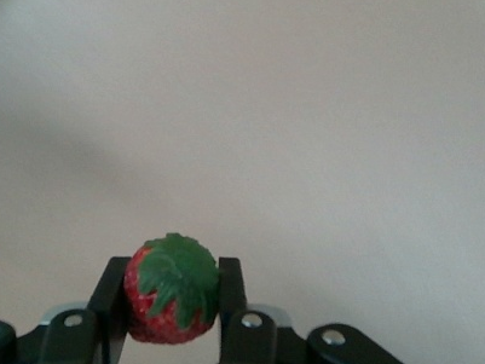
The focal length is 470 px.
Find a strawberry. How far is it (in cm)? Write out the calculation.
Location: (171, 295)
Edge pixels: (172, 234), (172, 344)
Span in the image = 344 − 234 = 110 px
Actual span ≈ 3.0 cm
Depth = focal length × actual span ÷ span in the image = 470 × 3.0 ÷ 110 = 12.8 cm
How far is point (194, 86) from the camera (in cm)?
29.9
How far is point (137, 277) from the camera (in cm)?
13.1
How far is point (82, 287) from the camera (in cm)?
29.5
